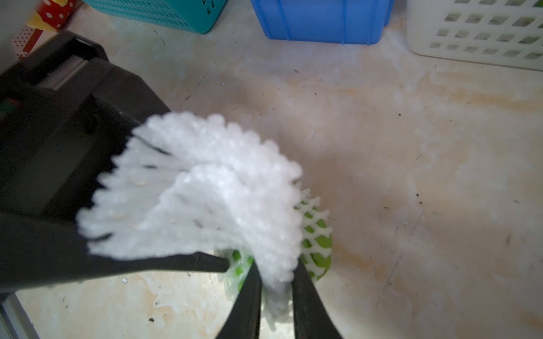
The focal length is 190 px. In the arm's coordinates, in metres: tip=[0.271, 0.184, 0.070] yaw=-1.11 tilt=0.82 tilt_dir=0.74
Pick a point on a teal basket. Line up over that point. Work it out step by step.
Teal basket: pixel (191, 15)
Going straight down, the gripper lands at: (274, 275)
Offset right in the picture ~ -0.110 m
Offset up in the picture ~ 0.244 m
Picture right, in the arm's axes = (cos(yaw), sin(yaw)) = (cos(-1.11), sin(-1.11)) = (0.445, -0.896)
Picture up, in the arm's axes = (-sin(yaw), cos(yaw)) = (0.896, 0.445)
Move = offset right * picture right + offset up * picture up = -0.110 * (0.445, -0.896) + 0.244 * (0.896, 0.445) = (0.170, 0.207) m
Target = tip + move = (0.271, 0.184) + (0.170, 0.207) = (0.441, 0.391) m
Length of the move = sqrt(0.170**2 + 0.207**2) = 0.268 m
Lined up to begin with (within 0.02 m)? 0.268 >= 0.02, so no
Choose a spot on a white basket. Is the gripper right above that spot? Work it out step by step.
White basket: pixel (479, 31)
Going straight down, the gripper lands at: (274, 275)
Offset right in the picture ~ 0.131 m
Offset up in the picture ~ 0.135 m
Picture right, in the arm's axes = (cos(yaw), sin(yaw)) = (cos(-1.11), sin(-1.11)) = (0.445, -0.896)
Picture up, in the arm's axes = (-sin(yaw), cos(yaw)) = (0.896, 0.445)
Move = offset right * picture right + offset up * picture up = 0.131 * (0.445, -0.896) + 0.135 * (0.896, 0.445) = (0.179, -0.057) m
Target = tip + move = (0.271, 0.184) + (0.179, -0.057) = (0.450, 0.127) m
Length of the move = sqrt(0.179**2 + (-0.057)**2) = 0.188 m
Lined up (within 0.02 m)? 0.188 >= 0.02, so no
